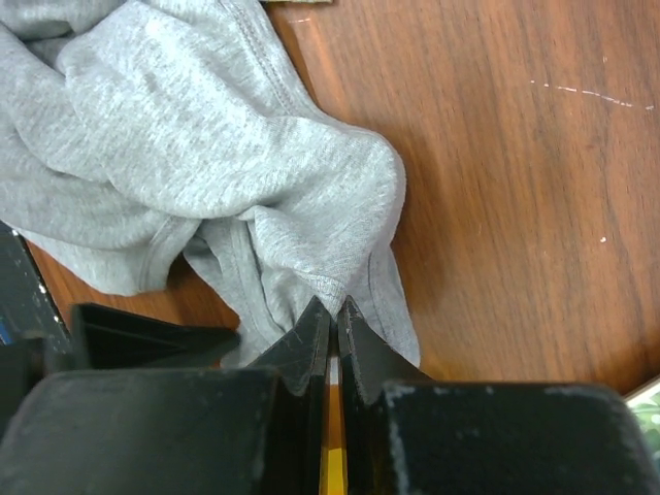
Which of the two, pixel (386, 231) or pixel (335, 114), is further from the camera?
Pixel (335, 114).
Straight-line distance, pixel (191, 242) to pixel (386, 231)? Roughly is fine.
11 centimetres.
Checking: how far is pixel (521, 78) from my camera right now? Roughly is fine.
16 centimetres.
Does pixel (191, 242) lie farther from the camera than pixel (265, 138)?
Yes.
